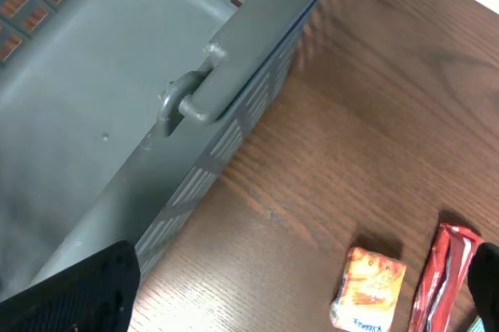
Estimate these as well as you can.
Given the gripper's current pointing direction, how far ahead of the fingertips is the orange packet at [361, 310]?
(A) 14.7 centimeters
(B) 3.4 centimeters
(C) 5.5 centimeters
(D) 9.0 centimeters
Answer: A
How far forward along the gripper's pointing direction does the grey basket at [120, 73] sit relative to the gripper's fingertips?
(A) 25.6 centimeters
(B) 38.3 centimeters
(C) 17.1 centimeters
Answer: A
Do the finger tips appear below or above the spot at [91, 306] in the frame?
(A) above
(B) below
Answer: A
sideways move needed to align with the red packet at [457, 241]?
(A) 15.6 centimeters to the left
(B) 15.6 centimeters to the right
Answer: B
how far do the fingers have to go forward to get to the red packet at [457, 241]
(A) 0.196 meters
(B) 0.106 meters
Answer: A
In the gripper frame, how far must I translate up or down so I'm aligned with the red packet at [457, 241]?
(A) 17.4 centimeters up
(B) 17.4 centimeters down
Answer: B
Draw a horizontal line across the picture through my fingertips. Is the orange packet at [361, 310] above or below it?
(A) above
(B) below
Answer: B
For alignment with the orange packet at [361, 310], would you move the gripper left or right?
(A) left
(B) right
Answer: B
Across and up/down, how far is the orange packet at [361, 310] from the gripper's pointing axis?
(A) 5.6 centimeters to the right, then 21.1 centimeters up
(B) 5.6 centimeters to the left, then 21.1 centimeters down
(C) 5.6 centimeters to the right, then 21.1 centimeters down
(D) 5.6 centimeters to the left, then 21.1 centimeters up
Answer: C
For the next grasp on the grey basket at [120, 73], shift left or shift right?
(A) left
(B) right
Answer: A
